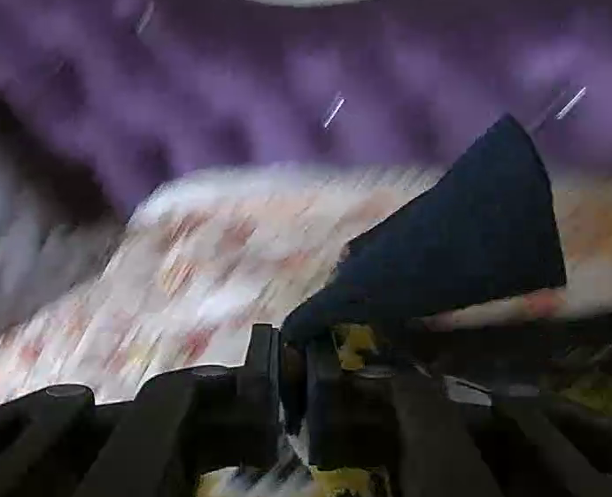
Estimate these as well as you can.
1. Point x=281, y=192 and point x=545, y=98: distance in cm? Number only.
19.9
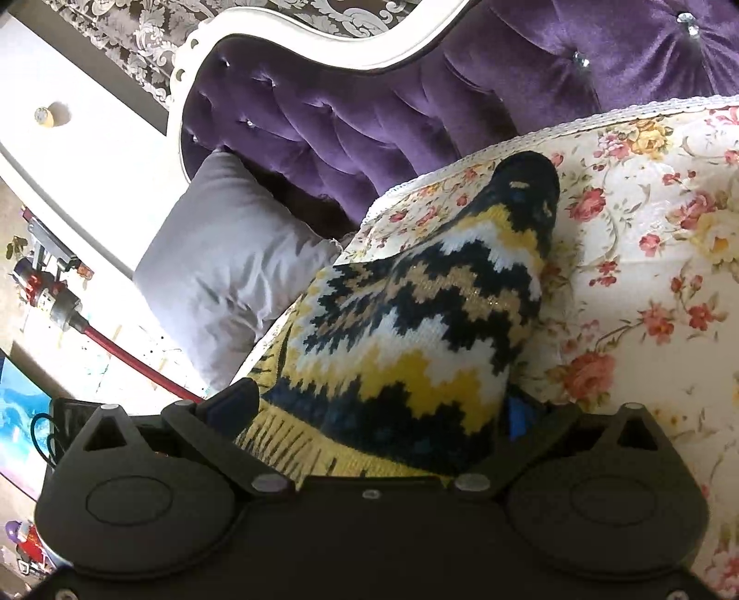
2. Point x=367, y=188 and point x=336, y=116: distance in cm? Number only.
12.6
